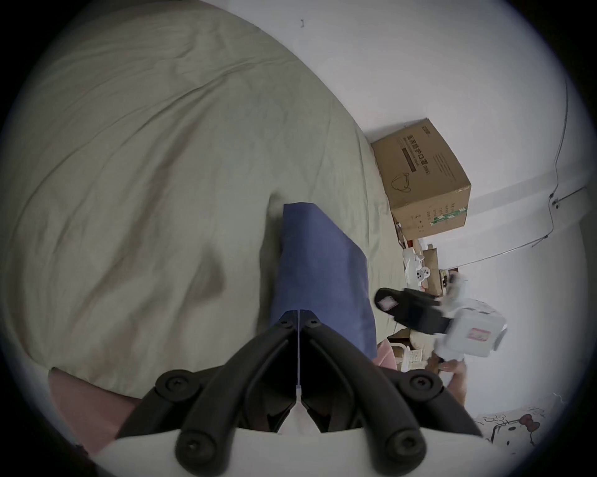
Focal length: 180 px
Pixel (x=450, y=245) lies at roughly 171.3 centimetres from the camera.
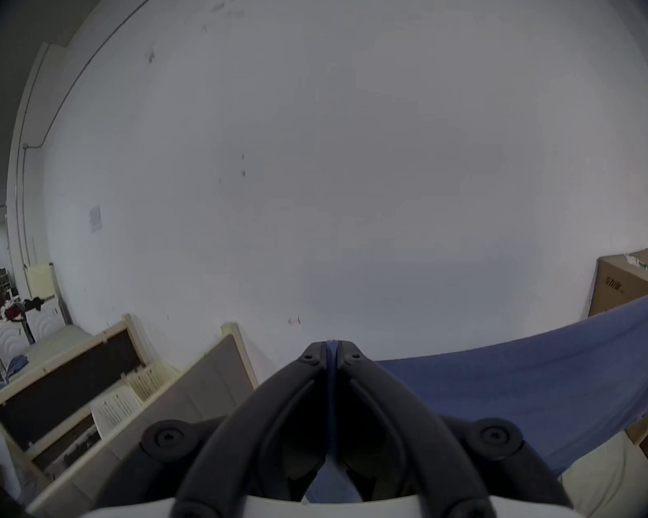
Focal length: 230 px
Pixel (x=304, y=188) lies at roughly 69.2 centimetres from the camera.
